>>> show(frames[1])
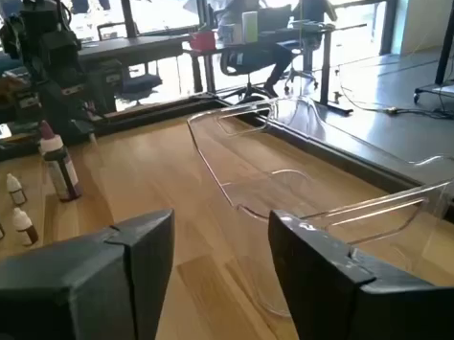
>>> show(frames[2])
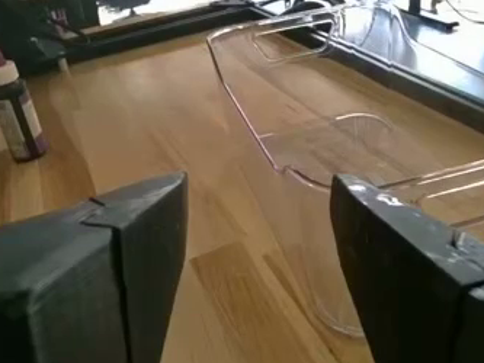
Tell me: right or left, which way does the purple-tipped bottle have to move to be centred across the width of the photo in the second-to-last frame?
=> right
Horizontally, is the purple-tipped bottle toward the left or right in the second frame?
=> left
